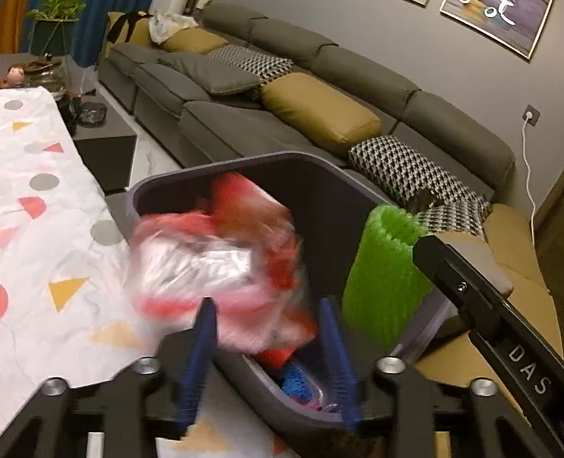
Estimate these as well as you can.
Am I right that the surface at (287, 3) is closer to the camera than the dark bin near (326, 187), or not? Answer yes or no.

No

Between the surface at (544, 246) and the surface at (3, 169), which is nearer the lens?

The nearer one is the surface at (3, 169).

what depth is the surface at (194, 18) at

It's 2531 mm away.

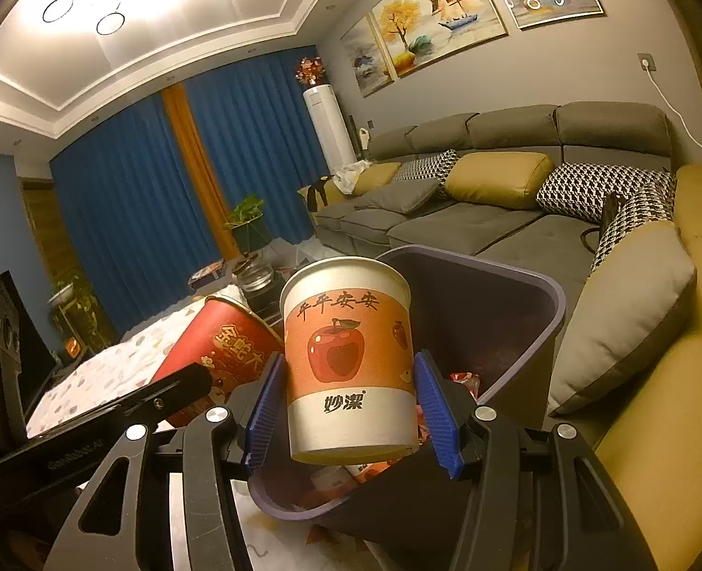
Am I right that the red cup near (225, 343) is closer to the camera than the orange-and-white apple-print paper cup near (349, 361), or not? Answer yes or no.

No

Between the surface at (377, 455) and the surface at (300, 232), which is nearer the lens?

The nearer one is the surface at (377, 455).

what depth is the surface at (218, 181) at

It's 2851 mm away.

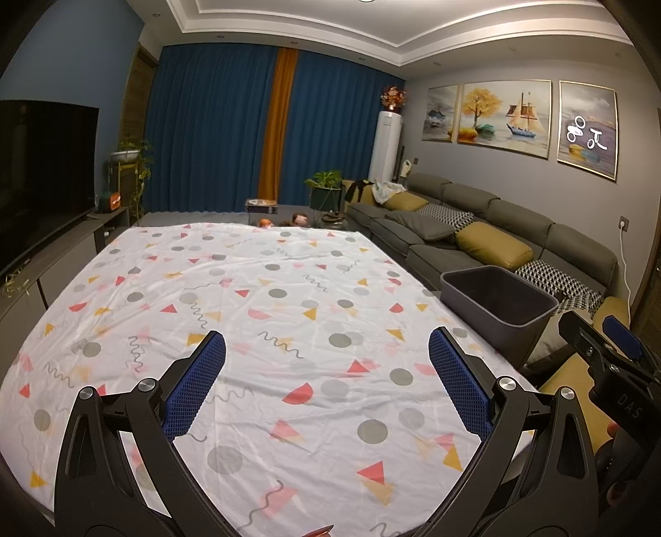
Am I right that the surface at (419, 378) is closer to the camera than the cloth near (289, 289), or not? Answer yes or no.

Yes

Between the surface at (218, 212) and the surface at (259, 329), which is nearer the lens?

The nearer one is the surface at (259, 329).

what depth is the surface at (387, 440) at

It's 202 mm away.

